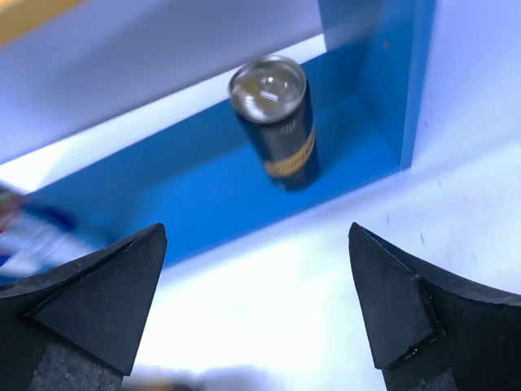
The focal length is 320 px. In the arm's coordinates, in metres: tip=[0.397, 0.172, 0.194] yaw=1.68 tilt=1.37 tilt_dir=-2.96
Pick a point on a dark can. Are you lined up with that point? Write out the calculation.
Dark can: at (270, 95)
Spot straight below the gripper: (325, 298)
Gap right in the image: about -0.001 m
Gap up in the image: about 0.110 m
Image right, in the arm's axes = (cos(yaw), sin(yaw)) = (cos(1.68), sin(1.68)) = (-0.109, 0.994)
Image up, in the arm's axes = (-sin(yaw), cos(yaw)) = (-0.994, -0.109)
Move = gap right * image right + gap up * image up = -0.001 * (-0.109, 0.994) + 0.110 * (-0.994, -0.109) = (-0.109, -0.013) m
New position = tip + move = (0.397, 0.172) + (-0.109, -0.013) = (0.288, 0.159) m
Length of the move = sqrt((-0.109)^2 + (-0.013)^2) = 0.110 m
Lined up (within 0.02 m)? 0.110 >= 0.02, so no
